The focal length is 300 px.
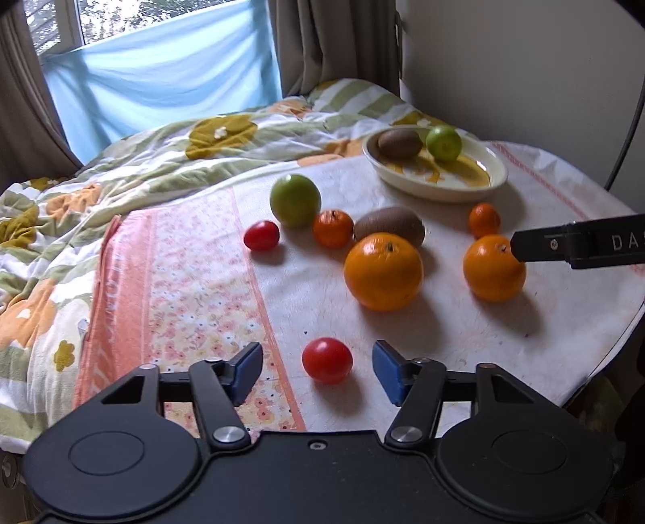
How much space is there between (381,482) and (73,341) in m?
0.632

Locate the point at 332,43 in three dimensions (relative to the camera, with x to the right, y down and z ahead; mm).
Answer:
(63, -1013, 991)

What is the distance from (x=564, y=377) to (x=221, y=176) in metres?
0.837

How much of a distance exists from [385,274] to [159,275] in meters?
0.222

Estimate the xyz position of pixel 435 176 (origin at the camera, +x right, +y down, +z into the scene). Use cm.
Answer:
(15.5, -13.7, 35.9)

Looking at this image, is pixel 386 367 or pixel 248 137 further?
pixel 248 137

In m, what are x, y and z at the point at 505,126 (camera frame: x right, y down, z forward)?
(0.687, -0.563, 0.836)

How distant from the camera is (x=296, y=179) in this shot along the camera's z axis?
0.288m

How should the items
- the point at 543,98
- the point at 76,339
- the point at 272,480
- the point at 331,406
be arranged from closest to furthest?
the point at 272,480, the point at 331,406, the point at 76,339, the point at 543,98

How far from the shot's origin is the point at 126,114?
1.105 metres

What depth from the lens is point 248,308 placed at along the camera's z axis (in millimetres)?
246

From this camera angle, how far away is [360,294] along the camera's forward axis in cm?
21.6

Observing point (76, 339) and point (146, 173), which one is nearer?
point (76, 339)

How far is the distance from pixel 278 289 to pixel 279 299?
0.011 m

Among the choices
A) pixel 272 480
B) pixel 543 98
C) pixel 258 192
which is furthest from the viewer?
pixel 543 98

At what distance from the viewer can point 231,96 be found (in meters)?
1.275

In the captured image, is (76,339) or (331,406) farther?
(76,339)

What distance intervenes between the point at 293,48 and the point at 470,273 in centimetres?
130.3

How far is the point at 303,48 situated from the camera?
999 mm

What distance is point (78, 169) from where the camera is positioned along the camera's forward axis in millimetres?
1057

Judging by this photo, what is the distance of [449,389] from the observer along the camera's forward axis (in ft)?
0.296

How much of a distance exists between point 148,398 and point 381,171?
327 mm

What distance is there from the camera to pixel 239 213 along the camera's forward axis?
1.113ft
